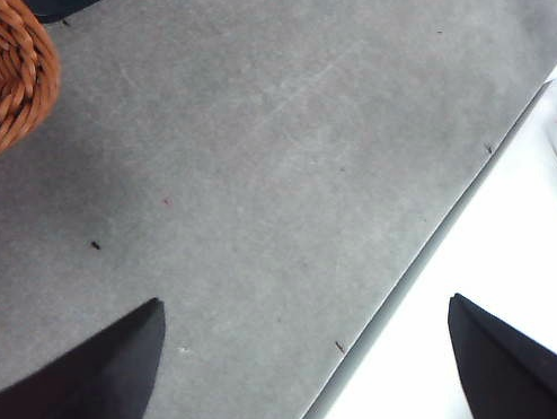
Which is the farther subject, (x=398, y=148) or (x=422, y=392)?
(x=398, y=148)

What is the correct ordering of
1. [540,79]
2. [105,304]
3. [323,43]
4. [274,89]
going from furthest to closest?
[540,79], [323,43], [274,89], [105,304]

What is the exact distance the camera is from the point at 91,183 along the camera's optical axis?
276mm

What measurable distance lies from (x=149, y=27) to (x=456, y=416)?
1.066ft

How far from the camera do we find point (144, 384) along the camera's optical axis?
11.3cm

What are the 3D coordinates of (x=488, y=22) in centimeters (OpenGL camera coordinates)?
(19.3, 17.2, -45.6)

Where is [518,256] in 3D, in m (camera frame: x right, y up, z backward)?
(0.198, -0.039, -0.416)

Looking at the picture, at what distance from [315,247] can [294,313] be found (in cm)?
4.4

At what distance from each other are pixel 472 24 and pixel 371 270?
254mm

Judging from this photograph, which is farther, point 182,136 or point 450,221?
point 450,221

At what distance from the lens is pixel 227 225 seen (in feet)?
1.006

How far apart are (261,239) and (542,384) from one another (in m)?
0.241

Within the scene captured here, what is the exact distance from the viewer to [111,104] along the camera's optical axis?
11.31 inches

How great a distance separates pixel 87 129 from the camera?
280mm

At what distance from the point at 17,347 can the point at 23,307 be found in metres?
0.018

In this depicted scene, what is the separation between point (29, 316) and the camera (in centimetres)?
25.4

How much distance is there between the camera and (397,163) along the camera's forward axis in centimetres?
37.6

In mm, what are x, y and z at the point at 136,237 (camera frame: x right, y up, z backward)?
(-76, -15, -282)

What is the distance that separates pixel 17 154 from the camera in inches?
10.34

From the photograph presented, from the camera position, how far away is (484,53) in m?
0.445

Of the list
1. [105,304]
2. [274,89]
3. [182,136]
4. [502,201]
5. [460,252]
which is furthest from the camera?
[502,201]

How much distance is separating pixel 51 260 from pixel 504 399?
22.8cm

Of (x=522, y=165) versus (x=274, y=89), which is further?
(x=522, y=165)
